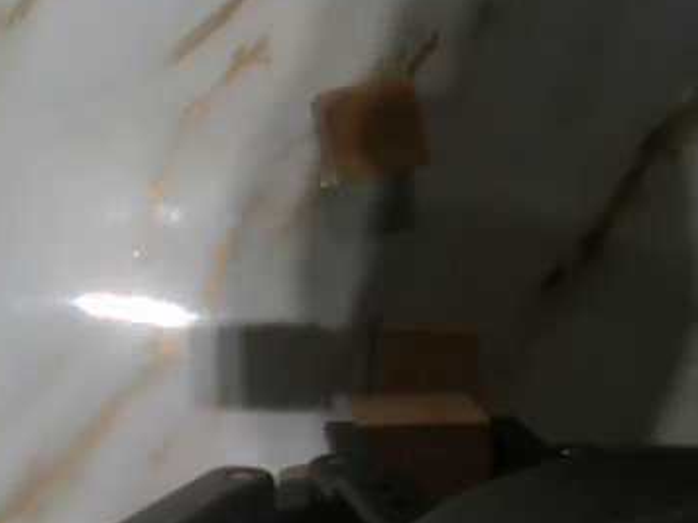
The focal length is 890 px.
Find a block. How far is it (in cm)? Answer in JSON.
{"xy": [368, 120], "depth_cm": 27.7}
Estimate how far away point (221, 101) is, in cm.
30.5
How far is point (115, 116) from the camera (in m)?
0.303
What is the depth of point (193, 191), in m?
0.305
